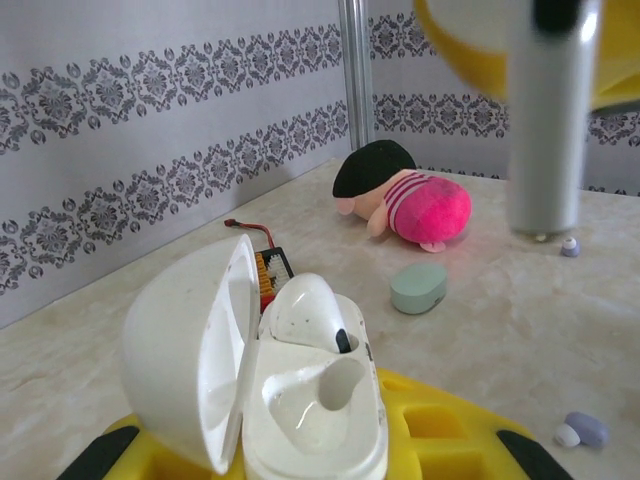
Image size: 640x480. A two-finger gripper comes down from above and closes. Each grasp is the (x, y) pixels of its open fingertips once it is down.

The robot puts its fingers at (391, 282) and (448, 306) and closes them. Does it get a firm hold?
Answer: Yes

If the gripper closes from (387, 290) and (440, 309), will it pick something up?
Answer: Yes

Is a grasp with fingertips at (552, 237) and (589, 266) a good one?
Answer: Yes

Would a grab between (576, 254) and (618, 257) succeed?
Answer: No

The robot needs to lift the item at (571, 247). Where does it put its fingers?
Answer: [[549, 247], [591, 254]]

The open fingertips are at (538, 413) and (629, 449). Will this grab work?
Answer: Yes

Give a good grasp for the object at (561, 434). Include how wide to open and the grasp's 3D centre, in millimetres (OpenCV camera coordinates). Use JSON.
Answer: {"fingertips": [[564, 411], [598, 462]], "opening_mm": 33, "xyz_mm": [161, 116, 235]}

